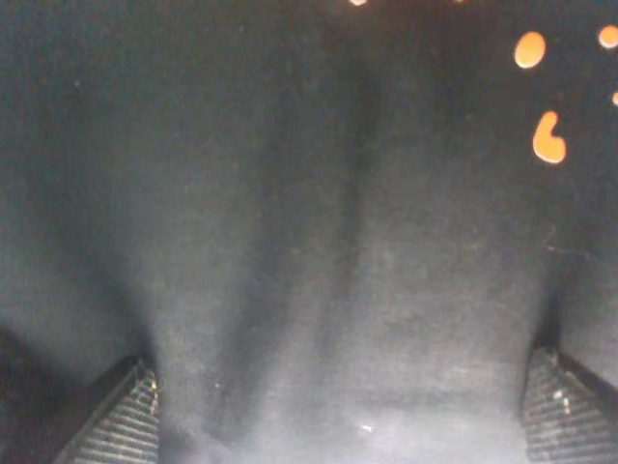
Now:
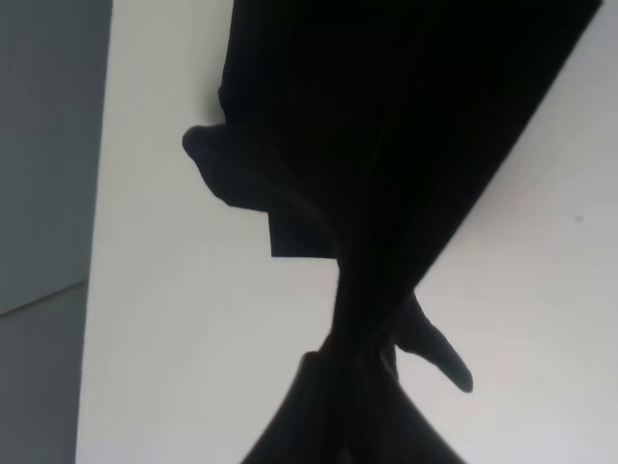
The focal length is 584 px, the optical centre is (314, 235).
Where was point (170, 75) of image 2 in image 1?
out of view
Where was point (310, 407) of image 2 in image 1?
on the gripper
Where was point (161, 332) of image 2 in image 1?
out of view
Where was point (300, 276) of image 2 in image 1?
out of view
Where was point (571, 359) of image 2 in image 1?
out of view
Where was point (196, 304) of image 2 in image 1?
out of view
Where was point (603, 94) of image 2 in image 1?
out of view
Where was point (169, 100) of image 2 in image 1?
out of view
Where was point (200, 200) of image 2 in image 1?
out of view
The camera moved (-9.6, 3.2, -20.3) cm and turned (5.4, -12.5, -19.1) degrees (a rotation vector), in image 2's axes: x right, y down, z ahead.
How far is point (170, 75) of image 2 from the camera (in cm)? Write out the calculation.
Match in image 1: out of view, so can't triangulate
Estimated depth ≈ 34.6 cm
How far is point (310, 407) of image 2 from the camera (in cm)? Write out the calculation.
Match in image 1: it moves with the camera, so can't triangulate
Estimated depth ≈ 9.6 cm
